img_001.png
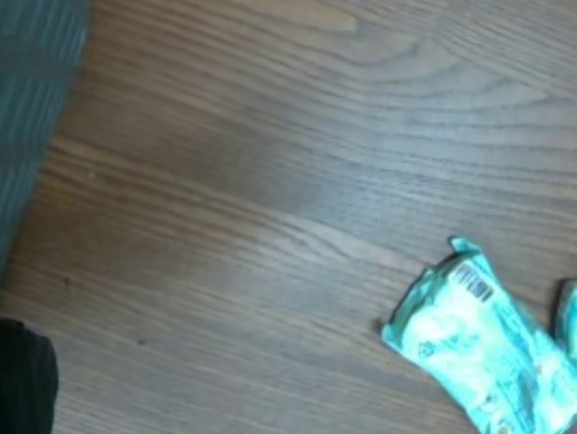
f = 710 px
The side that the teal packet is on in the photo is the right.
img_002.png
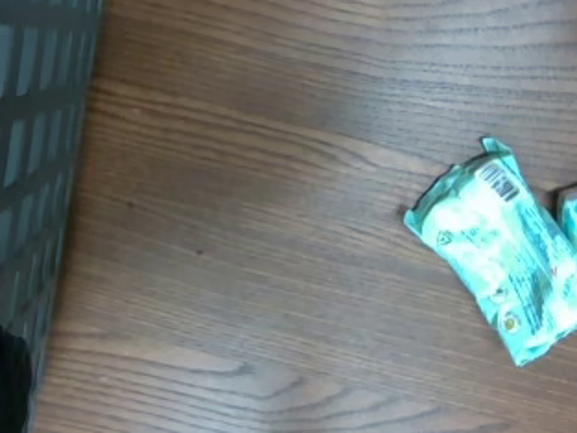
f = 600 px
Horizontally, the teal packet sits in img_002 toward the right.
